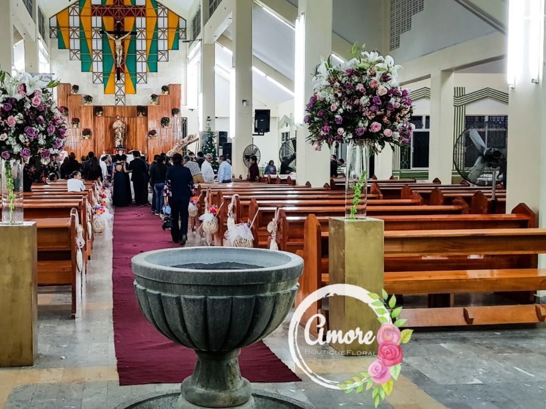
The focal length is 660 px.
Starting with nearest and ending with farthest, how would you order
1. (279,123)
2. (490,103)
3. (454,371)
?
1. (454,371)
2. (490,103)
3. (279,123)

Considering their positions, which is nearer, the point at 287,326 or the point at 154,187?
the point at 287,326

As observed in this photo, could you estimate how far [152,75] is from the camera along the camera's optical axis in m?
26.3

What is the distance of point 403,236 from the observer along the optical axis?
14.4 ft

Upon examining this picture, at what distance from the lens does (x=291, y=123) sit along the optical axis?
21.0 metres

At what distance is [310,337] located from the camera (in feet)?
14.6

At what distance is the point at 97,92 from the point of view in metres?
26.2

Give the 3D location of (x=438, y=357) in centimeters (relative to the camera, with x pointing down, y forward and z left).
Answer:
(91, 396, -98)

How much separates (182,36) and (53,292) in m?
21.6

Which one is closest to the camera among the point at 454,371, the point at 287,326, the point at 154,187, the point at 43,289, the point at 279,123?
the point at 454,371

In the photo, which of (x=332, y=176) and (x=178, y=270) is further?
(x=332, y=176)

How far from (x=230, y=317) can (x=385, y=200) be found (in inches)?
177

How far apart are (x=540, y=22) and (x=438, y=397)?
3562 mm

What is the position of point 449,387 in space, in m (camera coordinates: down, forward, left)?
(0.94, 3.42, -0.90)

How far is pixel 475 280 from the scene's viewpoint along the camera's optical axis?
4.68 m

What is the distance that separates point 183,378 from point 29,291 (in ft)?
3.43

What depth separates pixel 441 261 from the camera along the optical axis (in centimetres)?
541

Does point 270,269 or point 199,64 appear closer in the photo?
point 270,269

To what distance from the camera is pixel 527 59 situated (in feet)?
18.5

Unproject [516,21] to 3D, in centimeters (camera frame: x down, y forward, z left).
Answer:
(-157, 574, -209)

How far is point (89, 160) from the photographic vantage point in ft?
50.0

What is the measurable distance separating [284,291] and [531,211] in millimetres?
3594

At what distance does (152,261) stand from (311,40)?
769 cm
